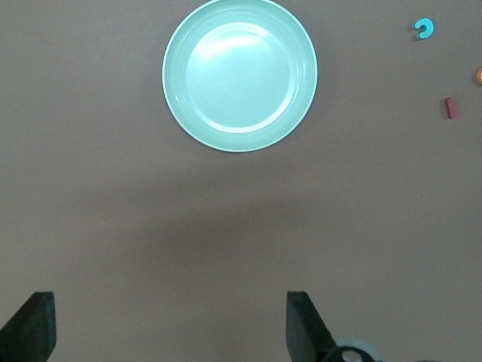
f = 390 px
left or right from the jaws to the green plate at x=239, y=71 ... right
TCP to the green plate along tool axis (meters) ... 0.367
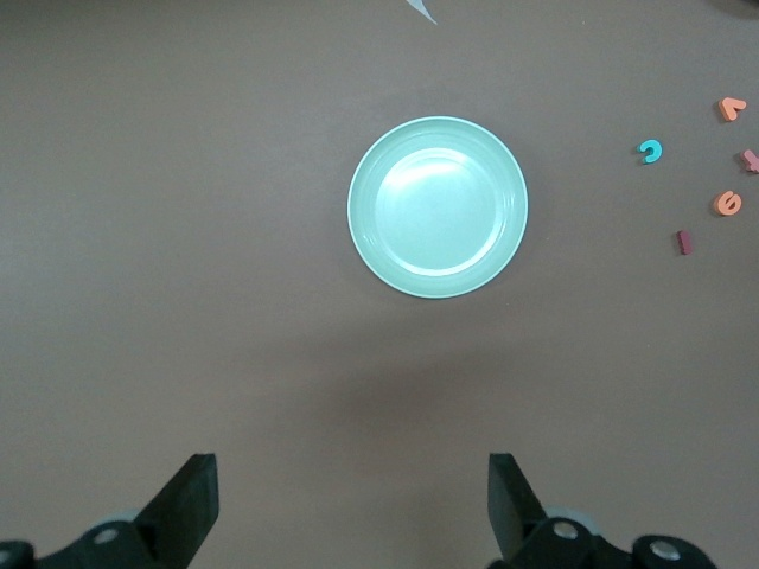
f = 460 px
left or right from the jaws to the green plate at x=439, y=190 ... right
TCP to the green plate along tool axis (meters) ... 0.369
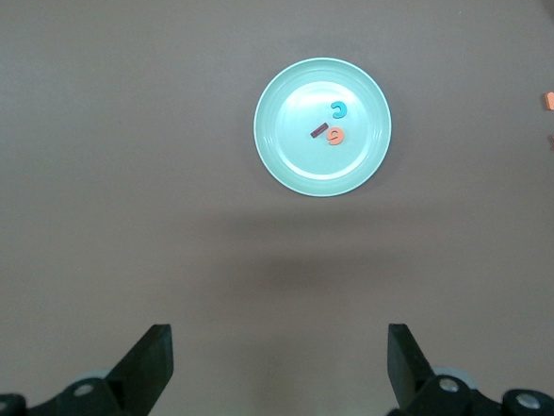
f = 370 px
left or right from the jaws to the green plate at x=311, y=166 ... right
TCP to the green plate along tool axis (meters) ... 0.395
